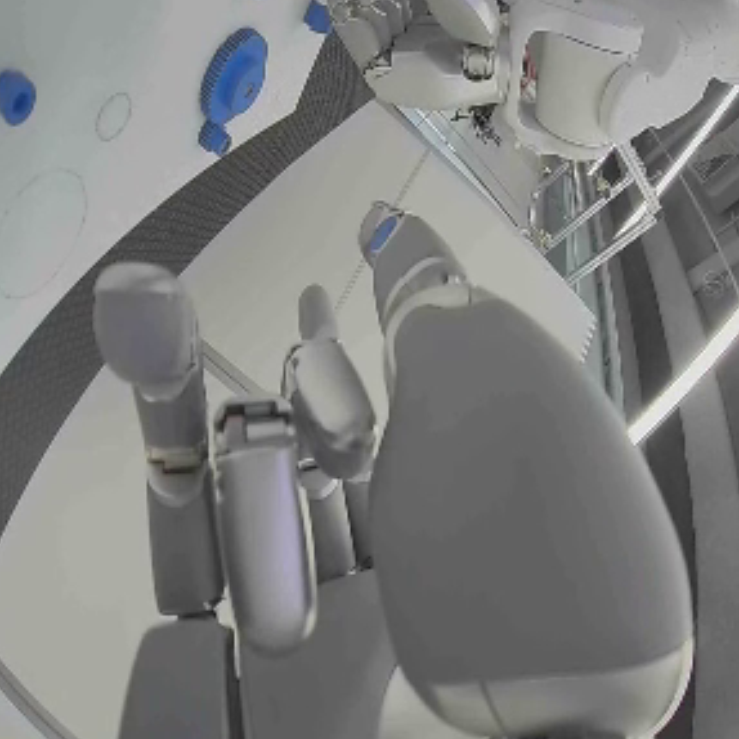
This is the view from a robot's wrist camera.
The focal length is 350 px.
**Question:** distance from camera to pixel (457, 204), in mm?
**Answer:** around 1201 mm

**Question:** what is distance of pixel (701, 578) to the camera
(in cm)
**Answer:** around 152.8 cm

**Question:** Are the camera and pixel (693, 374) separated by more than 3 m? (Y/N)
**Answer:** N

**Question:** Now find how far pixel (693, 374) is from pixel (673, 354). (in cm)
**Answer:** around 117.1 cm

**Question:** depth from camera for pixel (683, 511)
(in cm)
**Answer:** around 184.4 cm

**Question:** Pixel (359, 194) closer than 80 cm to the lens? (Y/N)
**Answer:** N

